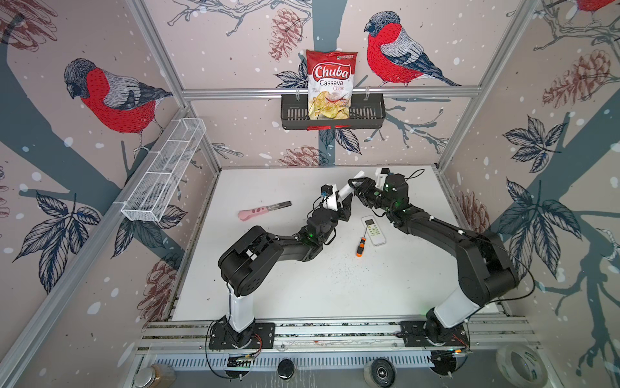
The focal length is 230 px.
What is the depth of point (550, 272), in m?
0.685
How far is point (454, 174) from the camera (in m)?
1.163
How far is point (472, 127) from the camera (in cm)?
103.3
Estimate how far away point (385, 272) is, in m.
0.889
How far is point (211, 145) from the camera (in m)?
1.167
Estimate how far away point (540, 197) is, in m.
0.710
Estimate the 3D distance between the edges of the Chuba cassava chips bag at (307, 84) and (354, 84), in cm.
17.4
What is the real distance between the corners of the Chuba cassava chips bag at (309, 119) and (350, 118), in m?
0.164
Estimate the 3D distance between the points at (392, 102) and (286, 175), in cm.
62.9
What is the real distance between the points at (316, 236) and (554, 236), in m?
0.679
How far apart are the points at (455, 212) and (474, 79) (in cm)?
55.9
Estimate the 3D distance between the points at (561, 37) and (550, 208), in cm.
46.8
